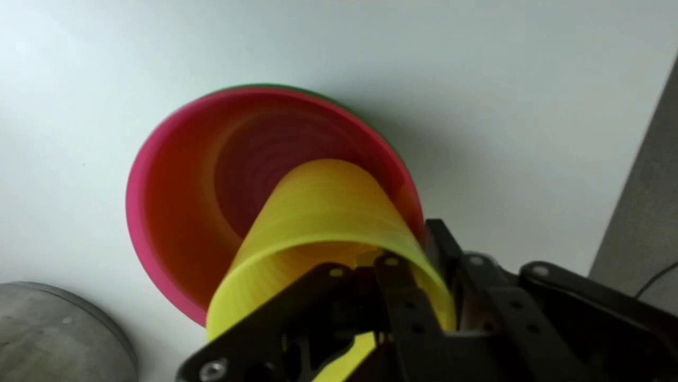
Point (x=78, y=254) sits 234 mm from the camera.
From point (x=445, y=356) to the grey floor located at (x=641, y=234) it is 1220 mm.
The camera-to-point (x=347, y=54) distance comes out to 174 mm.
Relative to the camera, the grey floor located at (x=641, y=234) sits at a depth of 1021 mm.
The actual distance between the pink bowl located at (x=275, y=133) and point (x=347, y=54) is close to 50 mm.
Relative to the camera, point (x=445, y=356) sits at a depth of 76 mm.
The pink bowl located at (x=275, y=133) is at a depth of 188 mm.
